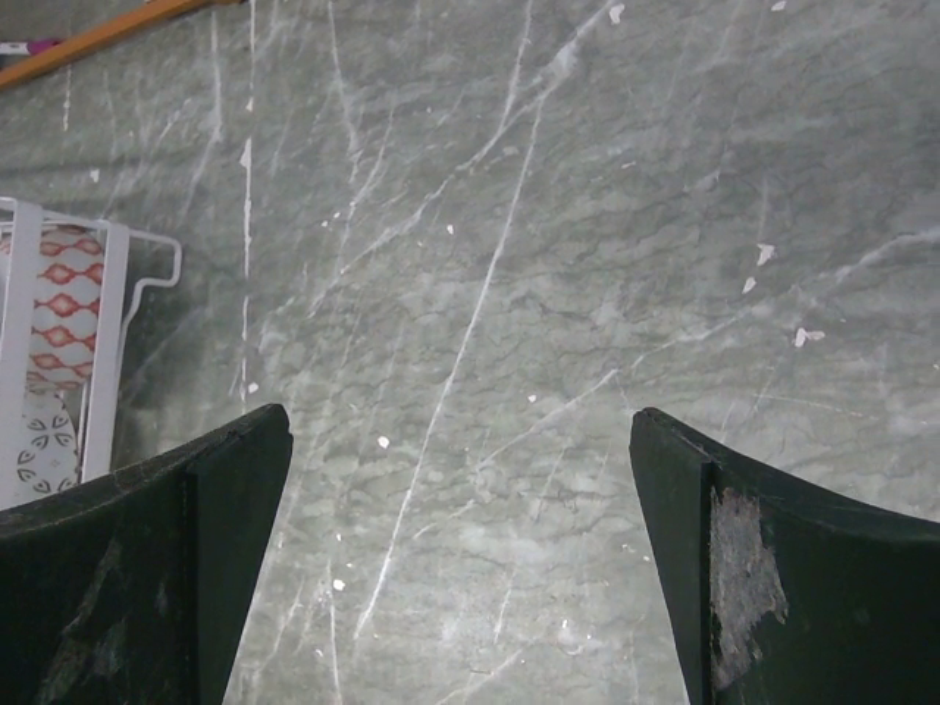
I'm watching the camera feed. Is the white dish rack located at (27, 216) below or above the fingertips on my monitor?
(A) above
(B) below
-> A
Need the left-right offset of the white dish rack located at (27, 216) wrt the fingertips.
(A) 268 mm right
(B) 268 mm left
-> B
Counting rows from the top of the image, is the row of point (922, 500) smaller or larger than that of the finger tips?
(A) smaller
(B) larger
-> B
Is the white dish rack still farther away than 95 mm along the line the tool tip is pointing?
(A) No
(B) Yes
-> B
